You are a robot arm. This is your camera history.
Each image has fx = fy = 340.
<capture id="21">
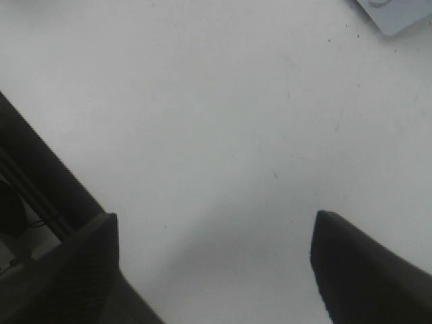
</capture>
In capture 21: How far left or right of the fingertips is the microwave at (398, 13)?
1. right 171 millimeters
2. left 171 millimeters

1

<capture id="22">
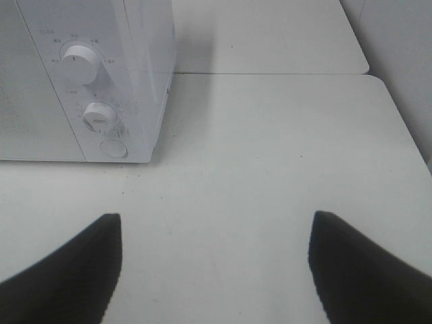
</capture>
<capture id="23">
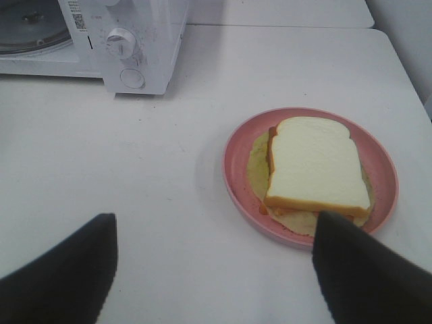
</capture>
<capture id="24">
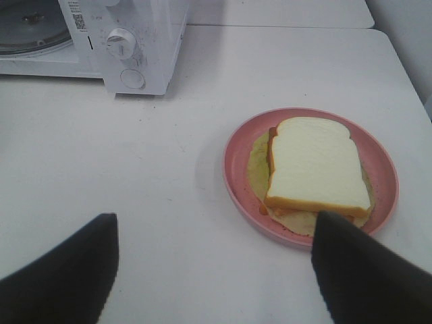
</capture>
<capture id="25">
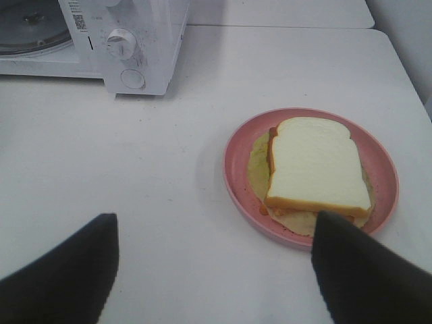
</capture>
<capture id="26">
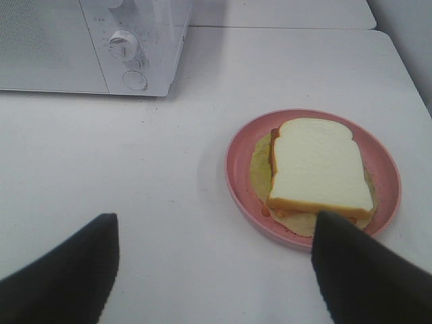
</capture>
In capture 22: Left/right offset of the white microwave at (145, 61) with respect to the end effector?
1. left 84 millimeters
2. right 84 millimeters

1

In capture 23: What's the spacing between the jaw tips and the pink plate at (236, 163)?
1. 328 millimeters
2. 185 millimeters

1

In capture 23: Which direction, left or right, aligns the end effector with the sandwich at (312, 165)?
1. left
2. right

2

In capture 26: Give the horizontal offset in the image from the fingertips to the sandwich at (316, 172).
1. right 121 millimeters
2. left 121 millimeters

1

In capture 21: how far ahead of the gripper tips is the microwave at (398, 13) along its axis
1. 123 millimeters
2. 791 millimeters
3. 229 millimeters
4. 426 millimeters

3

